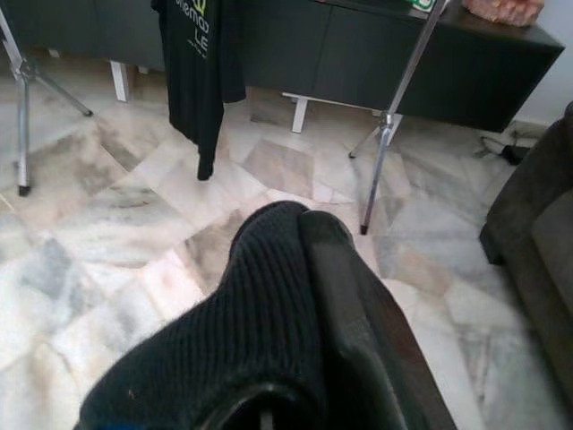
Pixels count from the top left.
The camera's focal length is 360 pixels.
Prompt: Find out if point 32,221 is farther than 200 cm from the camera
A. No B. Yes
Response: A

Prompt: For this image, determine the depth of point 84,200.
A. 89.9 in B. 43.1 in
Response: B

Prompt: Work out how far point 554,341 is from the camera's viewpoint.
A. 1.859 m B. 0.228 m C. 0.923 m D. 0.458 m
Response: C

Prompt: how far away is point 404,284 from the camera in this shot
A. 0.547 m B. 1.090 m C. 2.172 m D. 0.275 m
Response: B

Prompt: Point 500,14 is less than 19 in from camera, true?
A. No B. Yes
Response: A

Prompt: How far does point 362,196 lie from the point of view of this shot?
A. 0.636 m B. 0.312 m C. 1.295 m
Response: C

